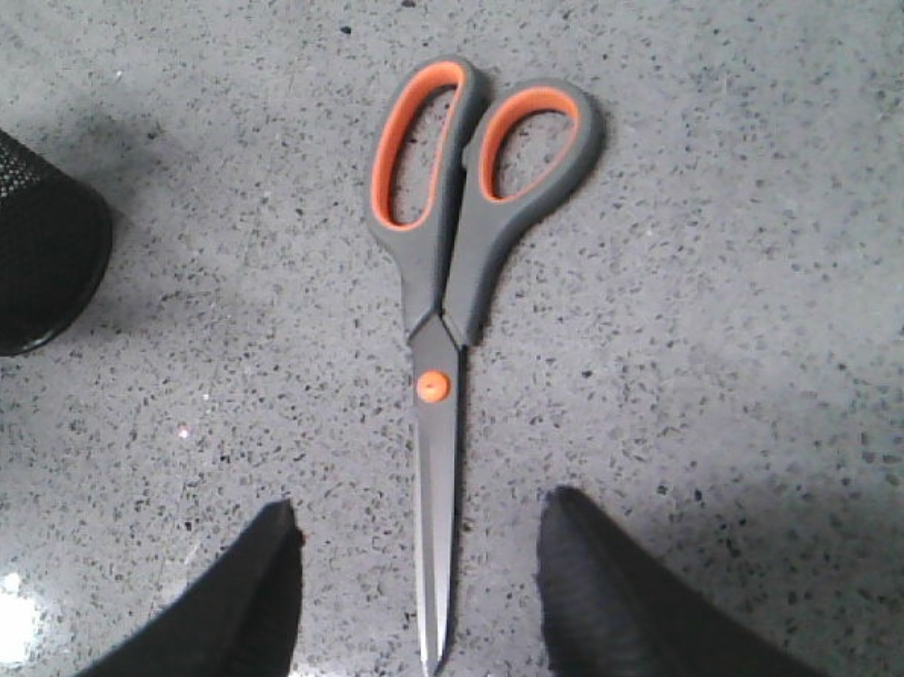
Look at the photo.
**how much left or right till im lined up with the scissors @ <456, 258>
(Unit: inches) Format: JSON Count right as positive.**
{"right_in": 0.5}

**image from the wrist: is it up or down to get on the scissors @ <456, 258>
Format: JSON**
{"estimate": "up"}

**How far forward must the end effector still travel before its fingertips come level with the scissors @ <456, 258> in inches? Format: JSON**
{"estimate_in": 5.3}

